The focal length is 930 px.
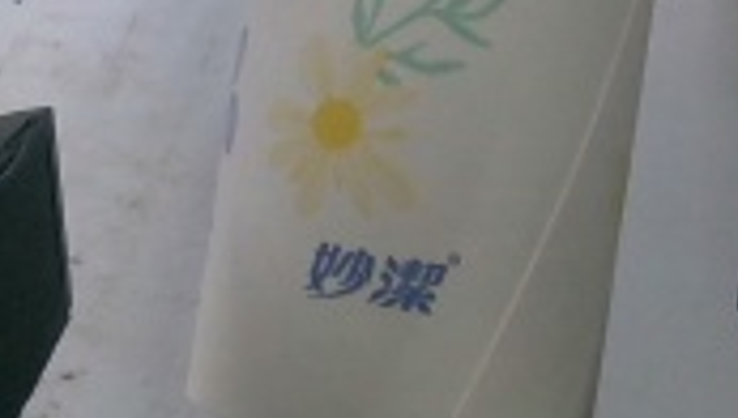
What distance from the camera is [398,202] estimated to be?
0.100 meters

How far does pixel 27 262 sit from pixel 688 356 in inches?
6.12

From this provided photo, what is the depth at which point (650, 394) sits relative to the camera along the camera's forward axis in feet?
0.657

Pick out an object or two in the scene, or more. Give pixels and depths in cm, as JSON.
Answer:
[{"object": "cup", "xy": [424, 108], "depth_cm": 10.0}]

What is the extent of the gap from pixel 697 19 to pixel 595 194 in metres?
0.181

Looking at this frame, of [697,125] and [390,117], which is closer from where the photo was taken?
[390,117]

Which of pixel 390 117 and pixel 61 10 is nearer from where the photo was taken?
pixel 390 117

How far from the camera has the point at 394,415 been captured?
4.01 inches

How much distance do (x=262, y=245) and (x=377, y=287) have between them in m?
0.014

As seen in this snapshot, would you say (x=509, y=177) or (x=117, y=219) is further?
(x=117, y=219)

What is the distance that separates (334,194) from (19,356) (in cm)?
3.6

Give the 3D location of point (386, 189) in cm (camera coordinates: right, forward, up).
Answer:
(0.2, 10.0, 0.2)

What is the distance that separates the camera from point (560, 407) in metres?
0.108

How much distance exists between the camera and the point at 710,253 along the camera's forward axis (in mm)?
221

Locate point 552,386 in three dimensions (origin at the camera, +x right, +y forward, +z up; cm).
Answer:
(2.1, 10.7, -2.0)

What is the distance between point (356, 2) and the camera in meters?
0.100

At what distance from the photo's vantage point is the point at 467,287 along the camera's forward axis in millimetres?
102

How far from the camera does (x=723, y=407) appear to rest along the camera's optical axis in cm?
20.0
